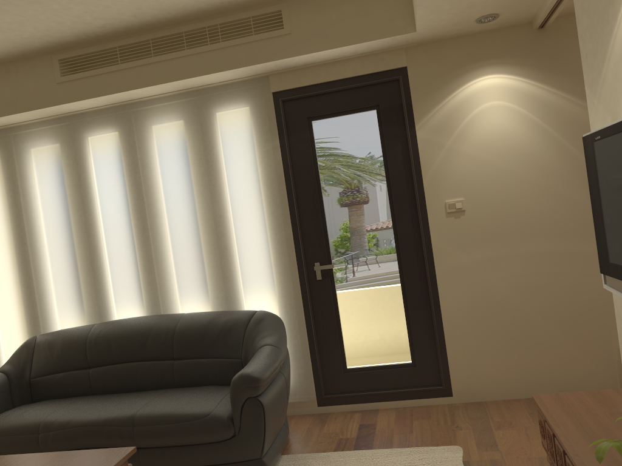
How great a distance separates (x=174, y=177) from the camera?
4220 mm

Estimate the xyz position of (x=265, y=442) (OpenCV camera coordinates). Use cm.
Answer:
(-27, 121, 311)

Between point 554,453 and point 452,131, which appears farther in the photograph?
point 452,131

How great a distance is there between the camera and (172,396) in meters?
3.46

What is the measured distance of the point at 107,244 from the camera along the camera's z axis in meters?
4.36

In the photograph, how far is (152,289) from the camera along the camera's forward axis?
4300 millimetres

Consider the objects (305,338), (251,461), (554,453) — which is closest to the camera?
(554,453)

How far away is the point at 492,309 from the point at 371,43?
2.04 m

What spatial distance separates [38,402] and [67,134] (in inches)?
82.1

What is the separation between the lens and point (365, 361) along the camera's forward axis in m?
4.08

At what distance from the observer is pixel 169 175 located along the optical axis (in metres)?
4.23

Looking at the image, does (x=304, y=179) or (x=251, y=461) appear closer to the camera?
(x=251, y=461)

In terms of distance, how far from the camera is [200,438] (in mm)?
3154

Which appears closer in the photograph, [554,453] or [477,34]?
[554,453]

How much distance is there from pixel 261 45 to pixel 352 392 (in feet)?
8.60

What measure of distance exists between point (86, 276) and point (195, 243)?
3.24ft

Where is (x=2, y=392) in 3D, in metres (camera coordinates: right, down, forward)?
(-2.24, 1.16, 3.92)

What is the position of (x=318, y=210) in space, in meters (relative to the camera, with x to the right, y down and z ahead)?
(0.06, -0.17, 4.06)

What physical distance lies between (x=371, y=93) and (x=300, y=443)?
251cm

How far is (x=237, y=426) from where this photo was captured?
10.3 ft

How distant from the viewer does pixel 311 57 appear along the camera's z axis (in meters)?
3.78

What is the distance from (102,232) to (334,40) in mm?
2373

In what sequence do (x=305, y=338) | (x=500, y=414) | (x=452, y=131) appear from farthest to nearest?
(x=305, y=338), (x=452, y=131), (x=500, y=414)
